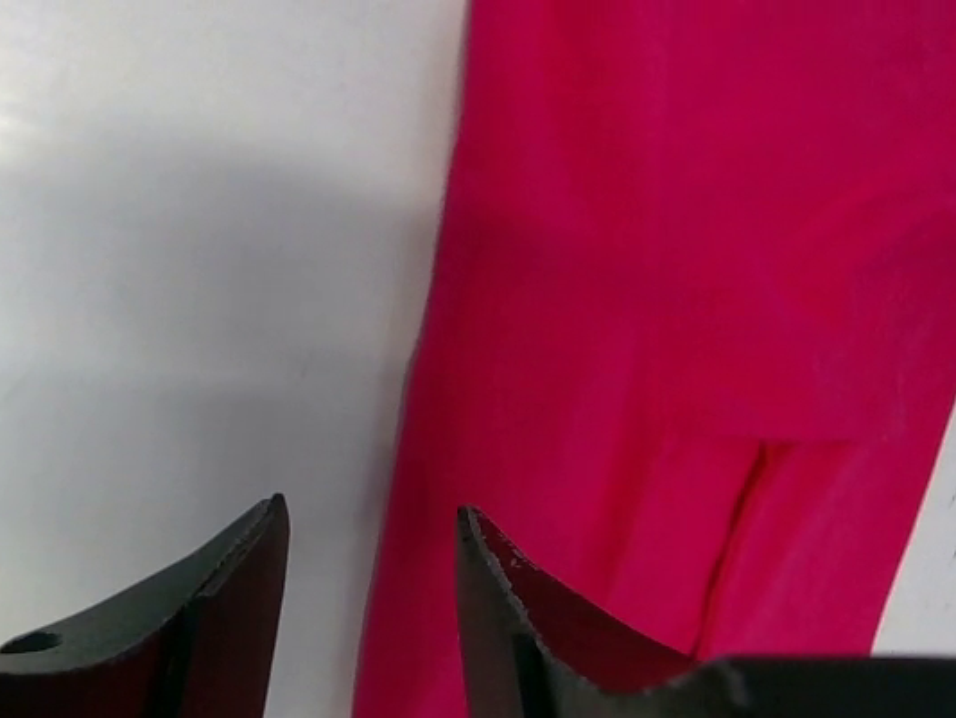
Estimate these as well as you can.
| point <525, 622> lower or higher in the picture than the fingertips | Lower. |
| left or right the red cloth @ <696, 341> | Right. |
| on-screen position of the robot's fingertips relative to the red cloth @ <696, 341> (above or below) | Below. |
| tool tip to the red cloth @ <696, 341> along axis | 7.6 cm. |
